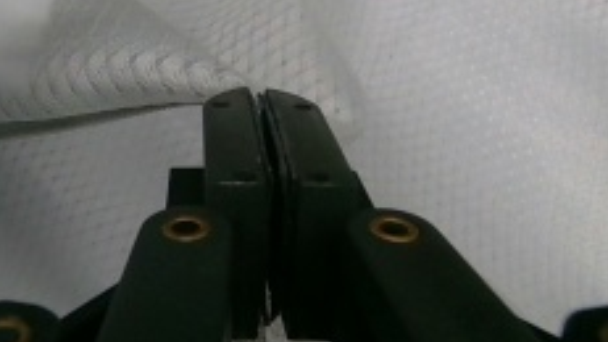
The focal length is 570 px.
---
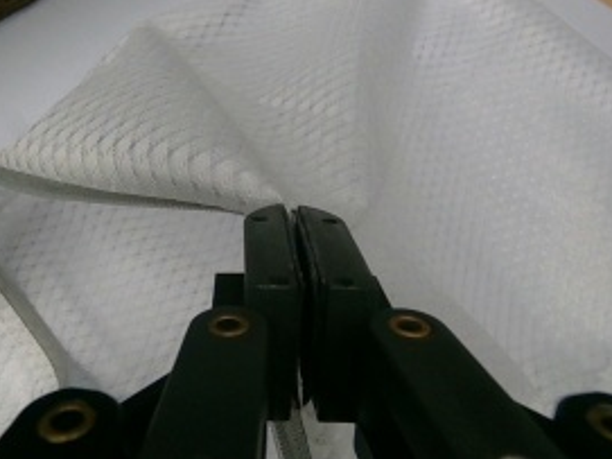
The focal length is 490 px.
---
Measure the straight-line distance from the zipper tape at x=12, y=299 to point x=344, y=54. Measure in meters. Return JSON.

{"answer_m": 0.202}

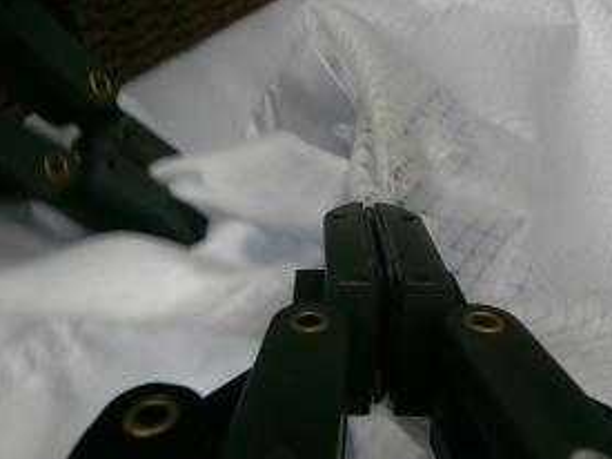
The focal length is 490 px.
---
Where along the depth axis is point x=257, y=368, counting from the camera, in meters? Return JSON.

{"answer_m": 0.063}

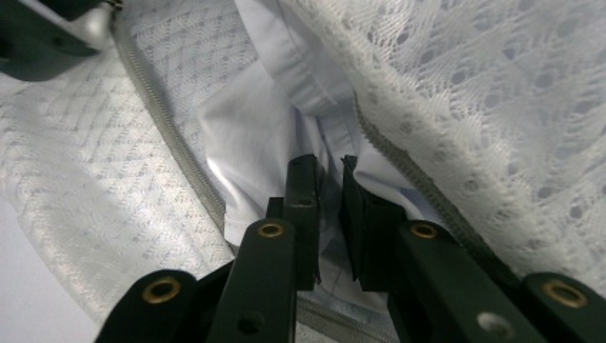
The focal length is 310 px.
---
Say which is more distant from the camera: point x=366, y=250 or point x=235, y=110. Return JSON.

{"answer": "point x=235, y=110"}

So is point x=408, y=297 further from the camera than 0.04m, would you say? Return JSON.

{"answer": true}

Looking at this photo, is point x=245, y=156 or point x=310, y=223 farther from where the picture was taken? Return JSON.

{"answer": "point x=245, y=156"}

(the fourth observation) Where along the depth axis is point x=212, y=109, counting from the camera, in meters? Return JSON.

{"answer_m": 0.103}

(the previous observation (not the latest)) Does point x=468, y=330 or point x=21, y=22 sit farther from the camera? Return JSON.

{"answer": "point x=21, y=22"}

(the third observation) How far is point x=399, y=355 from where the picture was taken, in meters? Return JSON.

{"answer_m": 0.079}

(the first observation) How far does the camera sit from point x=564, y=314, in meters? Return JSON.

{"answer_m": 0.245}

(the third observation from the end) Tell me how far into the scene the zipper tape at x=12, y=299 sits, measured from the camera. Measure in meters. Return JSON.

{"answer_m": 0.200}

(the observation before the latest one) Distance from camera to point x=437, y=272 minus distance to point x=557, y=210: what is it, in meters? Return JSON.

{"answer_m": -0.152}

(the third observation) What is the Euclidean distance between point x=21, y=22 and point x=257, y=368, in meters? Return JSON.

{"answer_m": 0.084}

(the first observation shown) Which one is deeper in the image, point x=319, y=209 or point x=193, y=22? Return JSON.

{"answer": "point x=193, y=22"}

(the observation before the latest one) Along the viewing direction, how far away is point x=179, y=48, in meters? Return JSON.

{"answer_m": 0.279}

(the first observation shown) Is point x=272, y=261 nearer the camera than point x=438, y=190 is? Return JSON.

{"answer": true}

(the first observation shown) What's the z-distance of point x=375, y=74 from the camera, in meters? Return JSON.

{"answer_m": 0.258}

